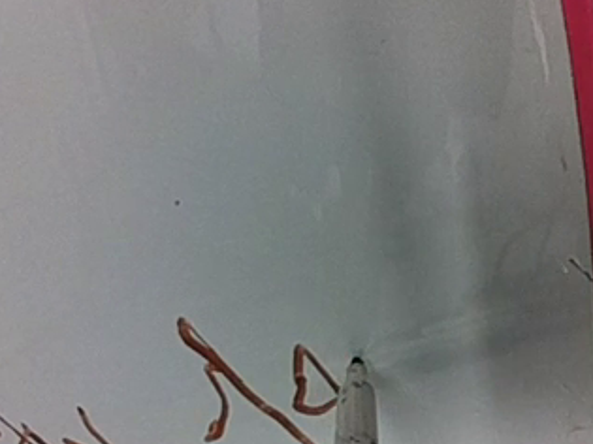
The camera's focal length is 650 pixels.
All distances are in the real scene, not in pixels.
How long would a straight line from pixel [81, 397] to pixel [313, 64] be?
109 millimeters
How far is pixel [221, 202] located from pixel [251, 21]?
37 millimeters
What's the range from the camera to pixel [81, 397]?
164 millimeters
